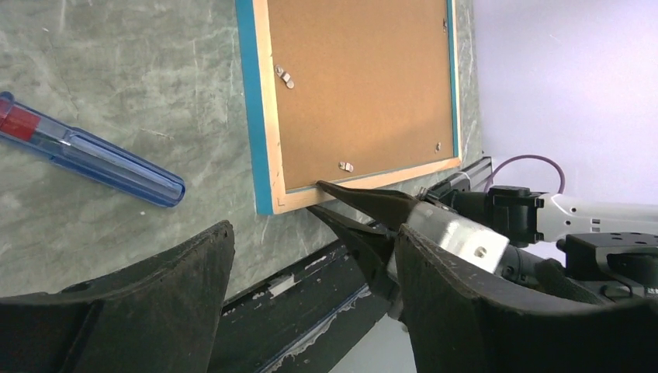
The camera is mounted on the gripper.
The surface at <376, 253> and the surface at <625, 59>: which one is nearer to the camera?
the surface at <376, 253>
The surface at <133, 184> and the surface at <577, 189>: which one is nearer to the camera?
the surface at <133, 184>
The surface at <109, 19> and the surface at <393, 322>: which one is nearer to the camera?
the surface at <109, 19>
Estimate depth: the surface at <31, 206>. (Unit: m)
0.166 m
Give an estimate of the distance between the surface at <577, 189> and the surface at <376, 253>. (Unit: m)
0.679 m
